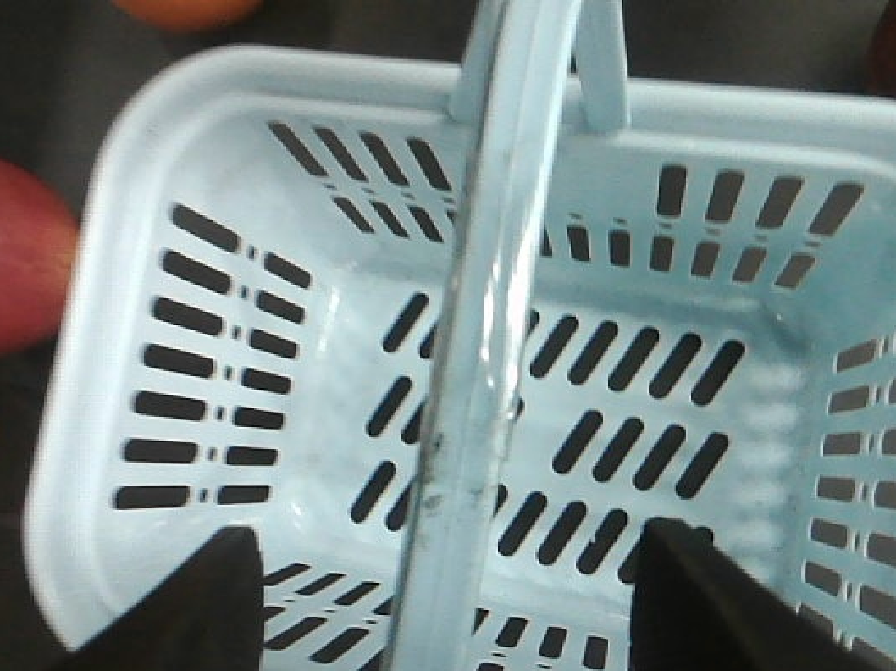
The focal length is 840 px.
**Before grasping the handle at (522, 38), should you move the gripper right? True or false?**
True.

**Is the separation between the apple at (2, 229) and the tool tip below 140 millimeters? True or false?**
False.

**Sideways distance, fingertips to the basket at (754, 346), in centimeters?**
Right 13.0 centimeters.

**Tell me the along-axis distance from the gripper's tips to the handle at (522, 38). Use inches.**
1.7 inches.

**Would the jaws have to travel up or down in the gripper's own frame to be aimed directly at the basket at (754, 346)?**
Down.

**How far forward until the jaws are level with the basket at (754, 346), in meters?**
0.223 meters.

